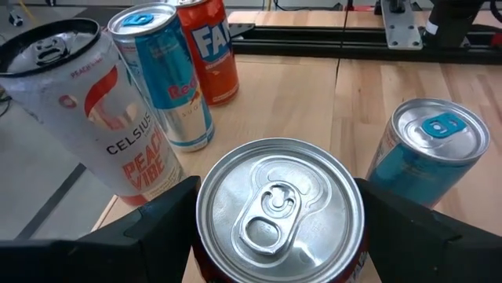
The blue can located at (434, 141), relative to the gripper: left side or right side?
right
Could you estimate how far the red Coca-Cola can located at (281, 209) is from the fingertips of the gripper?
2.8 cm
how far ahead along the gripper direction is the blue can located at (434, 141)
4.3 cm
